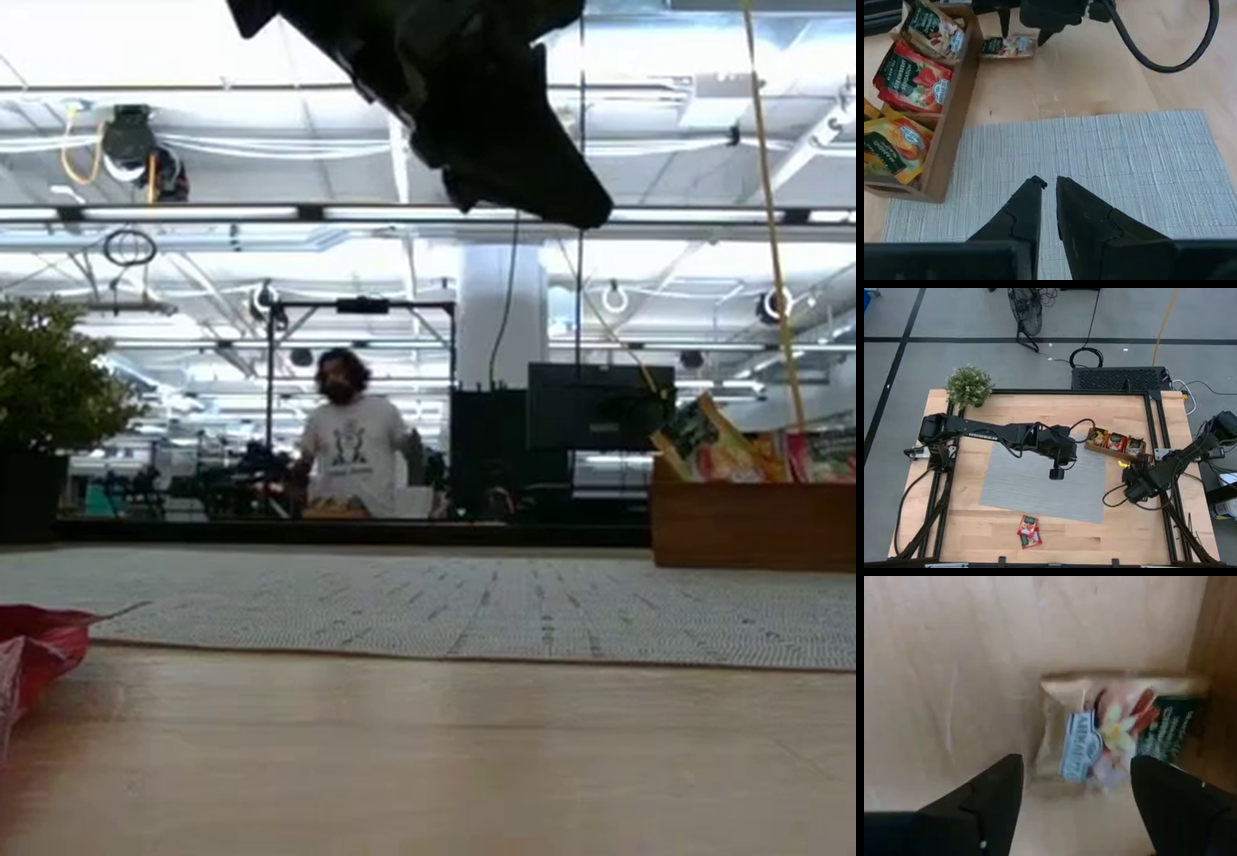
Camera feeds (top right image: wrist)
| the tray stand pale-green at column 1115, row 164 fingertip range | 191 mm |
